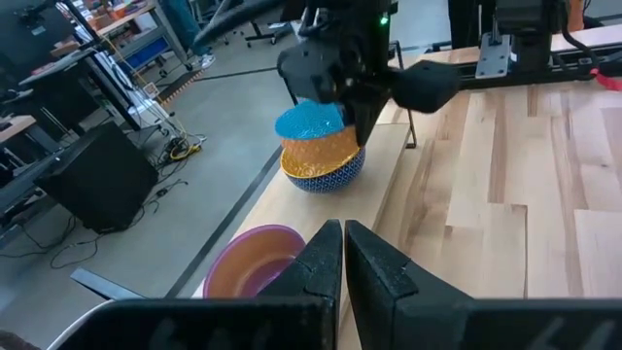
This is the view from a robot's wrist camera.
Does the light blue bowl at (x=309, y=120) sit beyond the 30cm mark from the camera? True or false?
Answer:
True
At what distance from the camera does the dark patterned bowl at (x=326, y=179) appear?
Answer:
39.9cm
Which one is farther, camera-wise: point (x=458, y=147) or the yellow-orange bowl at (x=326, y=150)?
Answer:
Point (x=458, y=147)
